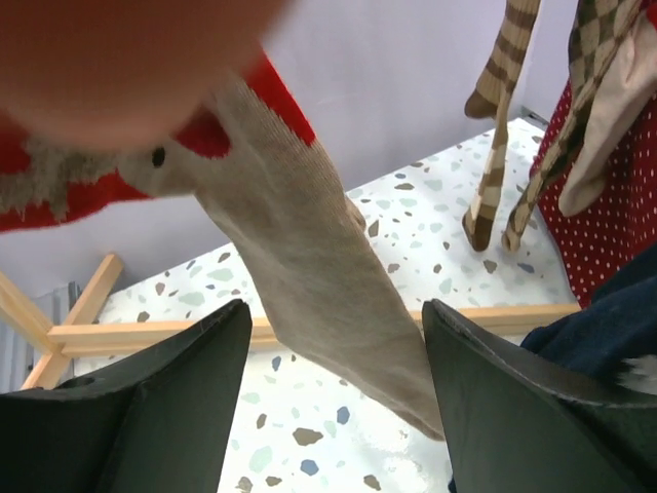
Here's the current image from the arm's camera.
Laterally, the tan sock located at (309, 247) lies away from the gripper tips by 0.7 cm to the left.
